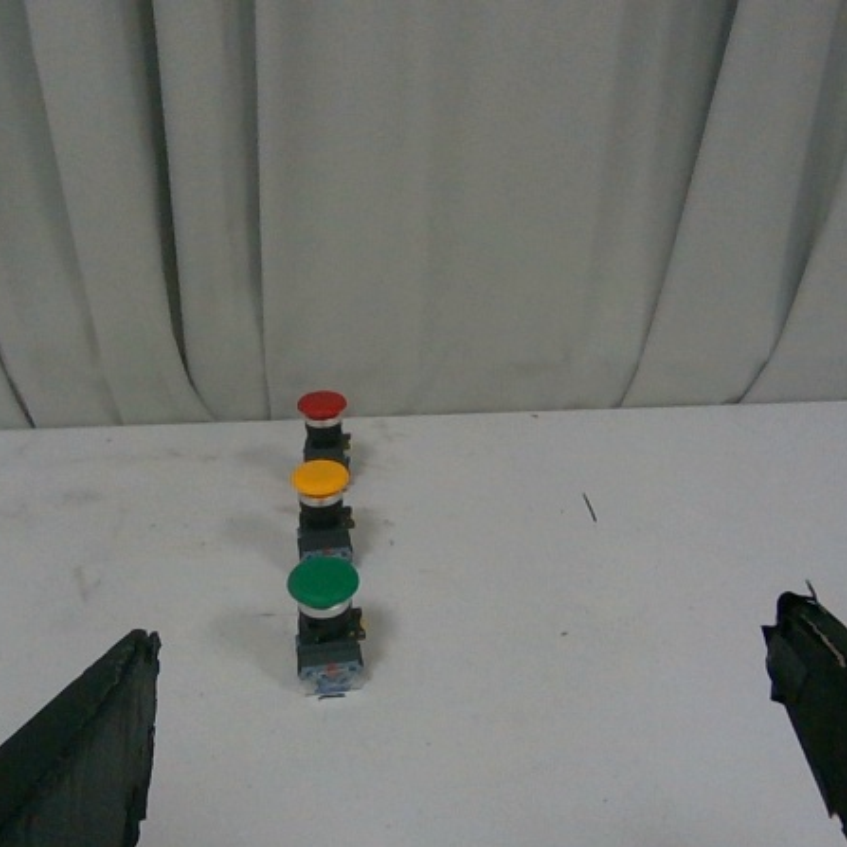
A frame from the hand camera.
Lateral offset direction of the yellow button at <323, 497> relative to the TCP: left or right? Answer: left
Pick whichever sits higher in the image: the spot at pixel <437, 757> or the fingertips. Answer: The fingertips.
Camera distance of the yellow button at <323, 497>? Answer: Roughly 48.8 cm.
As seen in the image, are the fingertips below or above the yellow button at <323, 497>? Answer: Below.
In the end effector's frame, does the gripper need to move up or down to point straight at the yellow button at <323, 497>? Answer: Down.
